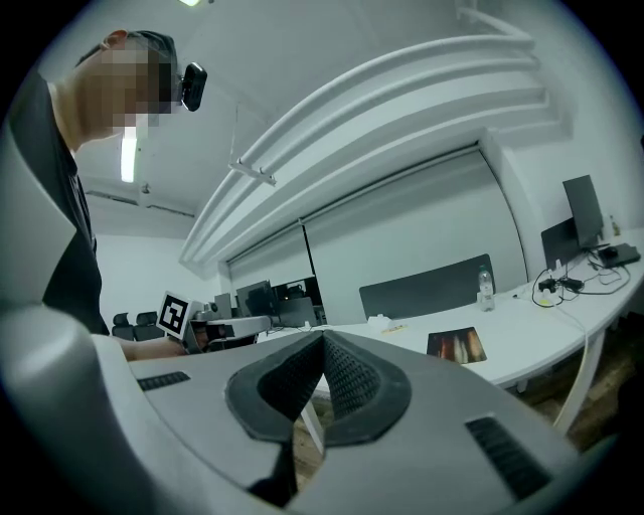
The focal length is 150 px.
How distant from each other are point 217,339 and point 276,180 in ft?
4.35

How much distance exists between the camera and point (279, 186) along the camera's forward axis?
1.35 metres

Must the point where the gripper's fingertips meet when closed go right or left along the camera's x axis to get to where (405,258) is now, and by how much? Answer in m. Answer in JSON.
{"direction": "right", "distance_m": 0.626}

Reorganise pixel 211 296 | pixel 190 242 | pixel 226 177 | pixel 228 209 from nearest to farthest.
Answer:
pixel 226 177, pixel 228 209, pixel 190 242, pixel 211 296

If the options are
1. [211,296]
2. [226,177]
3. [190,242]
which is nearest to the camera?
[226,177]

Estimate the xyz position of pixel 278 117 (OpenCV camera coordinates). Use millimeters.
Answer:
(-567, -1720, 1463)

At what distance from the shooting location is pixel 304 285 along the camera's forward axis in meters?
1.57

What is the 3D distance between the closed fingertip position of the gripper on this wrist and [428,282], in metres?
0.90

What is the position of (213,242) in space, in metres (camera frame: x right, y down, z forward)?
(-1.785, -0.199, 2.153)

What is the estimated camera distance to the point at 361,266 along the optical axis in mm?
1257

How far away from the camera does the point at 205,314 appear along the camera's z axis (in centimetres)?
21.1

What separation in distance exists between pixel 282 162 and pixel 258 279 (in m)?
1.54

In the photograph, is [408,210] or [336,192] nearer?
[408,210]

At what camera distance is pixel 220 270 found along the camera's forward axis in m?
2.33

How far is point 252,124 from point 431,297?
273.2 cm

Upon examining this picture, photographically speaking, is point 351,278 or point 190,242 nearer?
point 351,278

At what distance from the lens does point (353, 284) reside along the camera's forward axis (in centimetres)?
128.8

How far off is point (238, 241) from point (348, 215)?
151.5 cm

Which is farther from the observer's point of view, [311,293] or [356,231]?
[311,293]

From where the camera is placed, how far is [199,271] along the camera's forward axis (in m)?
2.67

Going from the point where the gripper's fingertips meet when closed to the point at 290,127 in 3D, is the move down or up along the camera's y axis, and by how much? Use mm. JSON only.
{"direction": "up", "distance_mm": 843}

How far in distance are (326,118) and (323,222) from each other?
886 millimetres

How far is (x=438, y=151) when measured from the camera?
2.842ft

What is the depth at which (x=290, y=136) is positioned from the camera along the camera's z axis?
4.498 ft

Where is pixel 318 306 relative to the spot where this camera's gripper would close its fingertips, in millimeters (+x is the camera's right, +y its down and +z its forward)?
(-46, 461, 1375)

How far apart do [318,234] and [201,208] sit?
293.3cm

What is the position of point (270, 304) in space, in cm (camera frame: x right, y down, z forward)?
(-45.1, 41.4, 120.7)
